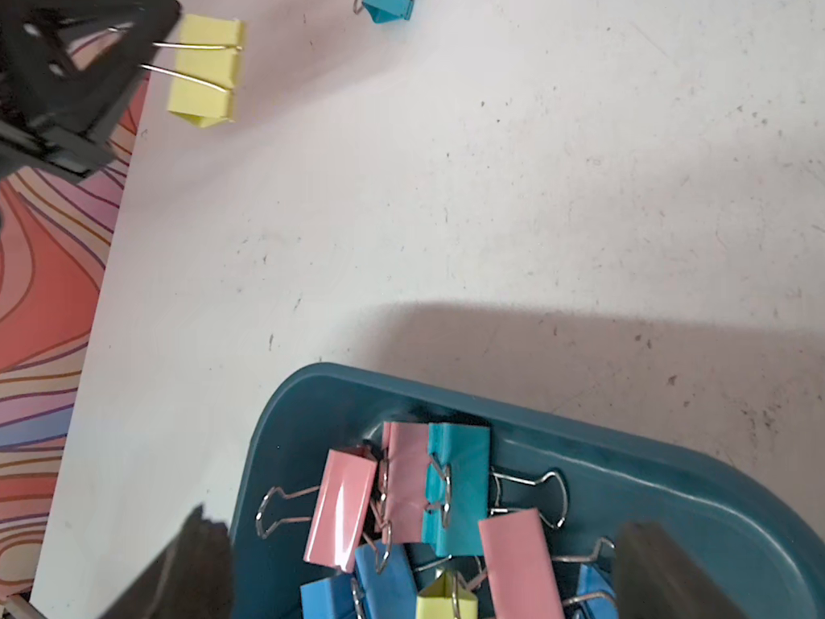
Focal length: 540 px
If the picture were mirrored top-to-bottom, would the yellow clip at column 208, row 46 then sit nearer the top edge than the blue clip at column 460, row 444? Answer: no
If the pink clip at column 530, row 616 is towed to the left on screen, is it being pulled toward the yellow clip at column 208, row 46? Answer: yes
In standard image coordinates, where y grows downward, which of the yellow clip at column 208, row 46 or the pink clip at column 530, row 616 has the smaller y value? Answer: the yellow clip
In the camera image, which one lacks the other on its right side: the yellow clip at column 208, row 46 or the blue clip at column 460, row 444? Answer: the blue clip
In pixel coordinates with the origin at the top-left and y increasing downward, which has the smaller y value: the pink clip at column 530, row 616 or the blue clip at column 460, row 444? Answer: the blue clip
